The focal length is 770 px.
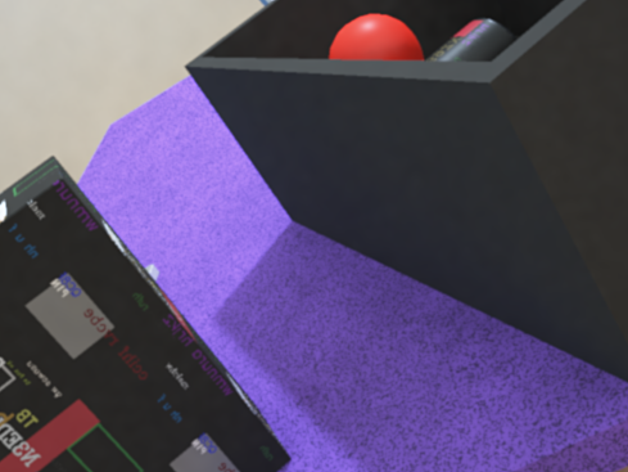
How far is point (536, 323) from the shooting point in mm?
406

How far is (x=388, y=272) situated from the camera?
55.0 cm

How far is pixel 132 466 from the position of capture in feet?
1.362

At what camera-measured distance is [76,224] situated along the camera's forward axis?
371 millimetres

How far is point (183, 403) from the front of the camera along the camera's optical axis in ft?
1.367

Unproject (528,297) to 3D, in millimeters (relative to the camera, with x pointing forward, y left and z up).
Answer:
(390, -106, -30)

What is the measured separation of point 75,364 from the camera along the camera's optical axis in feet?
1.276

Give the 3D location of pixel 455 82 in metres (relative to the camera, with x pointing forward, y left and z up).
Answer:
(0.300, -0.055, 0.060)

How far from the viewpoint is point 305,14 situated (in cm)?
65.4

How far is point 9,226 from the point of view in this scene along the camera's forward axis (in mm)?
359

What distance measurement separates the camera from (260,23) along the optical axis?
0.638 metres
